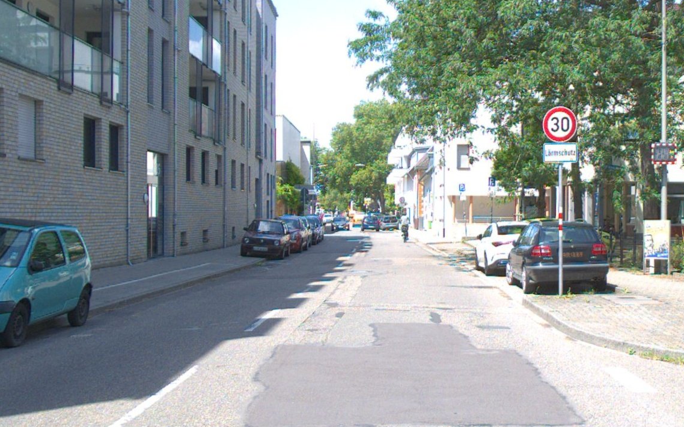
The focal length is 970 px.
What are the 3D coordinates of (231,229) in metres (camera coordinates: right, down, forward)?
(-4.94, 0.68, 44.34)

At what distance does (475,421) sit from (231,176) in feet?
123

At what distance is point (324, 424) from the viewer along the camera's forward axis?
7.39 metres

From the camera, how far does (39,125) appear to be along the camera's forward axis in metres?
22.1

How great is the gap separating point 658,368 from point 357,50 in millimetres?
27607

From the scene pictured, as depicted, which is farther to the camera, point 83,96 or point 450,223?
point 450,223

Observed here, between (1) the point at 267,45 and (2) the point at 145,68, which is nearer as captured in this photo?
(2) the point at 145,68

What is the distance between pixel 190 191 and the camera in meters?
36.0

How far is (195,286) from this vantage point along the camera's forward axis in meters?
23.2

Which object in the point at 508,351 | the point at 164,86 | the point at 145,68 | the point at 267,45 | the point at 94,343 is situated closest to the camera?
the point at 508,351

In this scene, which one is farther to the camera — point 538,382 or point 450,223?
point 450,223

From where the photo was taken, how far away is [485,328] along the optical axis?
13467 millimetres

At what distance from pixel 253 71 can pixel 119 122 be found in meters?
25.4

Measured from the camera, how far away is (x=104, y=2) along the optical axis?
27.4 m

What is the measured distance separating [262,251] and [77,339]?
77.9 feet

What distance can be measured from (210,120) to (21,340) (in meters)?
28.2

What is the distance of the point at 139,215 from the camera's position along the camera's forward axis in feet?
96.8

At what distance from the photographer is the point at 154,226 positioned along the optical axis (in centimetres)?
3168

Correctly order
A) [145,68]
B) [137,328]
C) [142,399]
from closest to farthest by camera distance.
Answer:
[142,399] < [137,328] < [145,68]

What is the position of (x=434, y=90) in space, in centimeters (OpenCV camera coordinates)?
(295, -374, 3090)

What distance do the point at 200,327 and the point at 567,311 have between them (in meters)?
5.48

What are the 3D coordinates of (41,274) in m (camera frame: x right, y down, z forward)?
(-3.81, 0.74, 12.82)

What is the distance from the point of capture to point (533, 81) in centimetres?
2509
